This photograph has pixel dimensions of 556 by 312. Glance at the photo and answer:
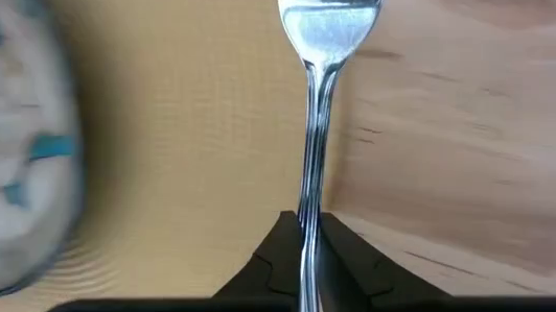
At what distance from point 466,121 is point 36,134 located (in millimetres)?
210

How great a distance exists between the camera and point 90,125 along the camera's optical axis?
7.10 inches

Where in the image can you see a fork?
[324,40]

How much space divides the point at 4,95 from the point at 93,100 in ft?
0.17

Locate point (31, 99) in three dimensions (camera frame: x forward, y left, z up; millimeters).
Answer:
(176, 130, 30)

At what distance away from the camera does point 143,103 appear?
16.8 centimetres

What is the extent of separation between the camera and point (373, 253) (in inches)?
2.95

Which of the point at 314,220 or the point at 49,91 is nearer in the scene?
the point at 314,220

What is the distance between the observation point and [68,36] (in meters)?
0.17

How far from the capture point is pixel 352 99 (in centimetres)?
14.2

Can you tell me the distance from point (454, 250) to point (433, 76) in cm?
7.4

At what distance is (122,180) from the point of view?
18.2 centimetres

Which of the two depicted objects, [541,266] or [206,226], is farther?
[206,226]

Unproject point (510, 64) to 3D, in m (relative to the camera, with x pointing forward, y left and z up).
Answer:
(0.125, -0.085, 0.033)

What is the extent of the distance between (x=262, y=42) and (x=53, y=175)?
0.13 m

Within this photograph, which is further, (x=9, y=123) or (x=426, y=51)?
(x=9, y=123)

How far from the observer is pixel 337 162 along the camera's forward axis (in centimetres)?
14.9

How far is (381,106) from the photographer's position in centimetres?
14.0
